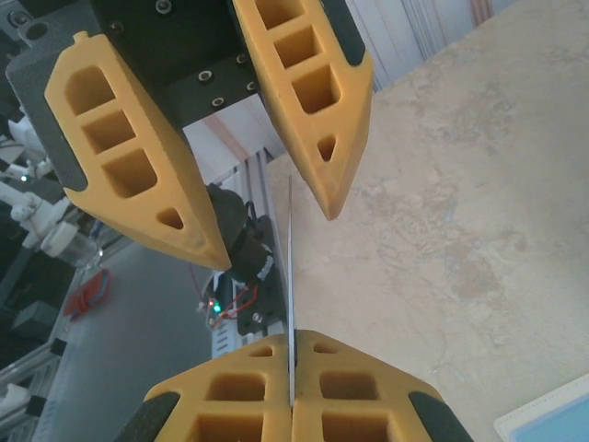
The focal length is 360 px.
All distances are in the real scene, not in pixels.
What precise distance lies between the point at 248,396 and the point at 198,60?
4.45 inches

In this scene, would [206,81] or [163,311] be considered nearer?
[206,81]

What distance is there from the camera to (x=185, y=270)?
648 mm

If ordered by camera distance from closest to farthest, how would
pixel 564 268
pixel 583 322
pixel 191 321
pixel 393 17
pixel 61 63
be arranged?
pixel 61 63, pixel 583 322, pixel 564 268, pixel 191 321, pixel 393 17

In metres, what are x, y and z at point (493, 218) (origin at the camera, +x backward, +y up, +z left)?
(-0.378, 0.000, -0.211)

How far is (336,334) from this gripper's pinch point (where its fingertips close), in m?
0.320

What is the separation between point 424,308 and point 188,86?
0.313 meters

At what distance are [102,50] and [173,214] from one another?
1.78 inches

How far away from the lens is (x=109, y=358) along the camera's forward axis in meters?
0.612

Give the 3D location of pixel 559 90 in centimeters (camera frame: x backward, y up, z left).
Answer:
(-43.1, 15.3, -32.0)

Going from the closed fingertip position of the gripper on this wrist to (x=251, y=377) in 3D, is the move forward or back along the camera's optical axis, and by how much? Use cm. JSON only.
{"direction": "back", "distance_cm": 2.2}

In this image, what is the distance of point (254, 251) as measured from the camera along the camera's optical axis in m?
0.490

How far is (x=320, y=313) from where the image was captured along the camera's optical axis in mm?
426

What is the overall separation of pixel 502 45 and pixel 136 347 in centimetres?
74.0

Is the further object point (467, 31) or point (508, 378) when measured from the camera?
point (467, 31)

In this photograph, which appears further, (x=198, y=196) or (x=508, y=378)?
(x=508, y=378)

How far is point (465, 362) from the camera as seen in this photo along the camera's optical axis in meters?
0.310

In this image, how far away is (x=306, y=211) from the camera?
0.556 metres

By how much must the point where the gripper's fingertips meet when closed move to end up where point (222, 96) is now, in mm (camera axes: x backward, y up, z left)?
(-54, 84, 29)

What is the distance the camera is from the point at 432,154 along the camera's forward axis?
483 millimetres

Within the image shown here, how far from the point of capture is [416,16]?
0.643 m

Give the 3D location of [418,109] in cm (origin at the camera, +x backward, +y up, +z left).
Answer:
(-56.0, 17.0, -19.5)

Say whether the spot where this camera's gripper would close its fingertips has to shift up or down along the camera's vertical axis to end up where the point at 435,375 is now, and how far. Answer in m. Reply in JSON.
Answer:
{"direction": "down", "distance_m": 0.104}

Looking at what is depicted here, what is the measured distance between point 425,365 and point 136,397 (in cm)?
41.1

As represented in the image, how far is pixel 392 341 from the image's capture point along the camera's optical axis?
1.172ft

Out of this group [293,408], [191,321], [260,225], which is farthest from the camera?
[260,225]

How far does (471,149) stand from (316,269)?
0.811 ft
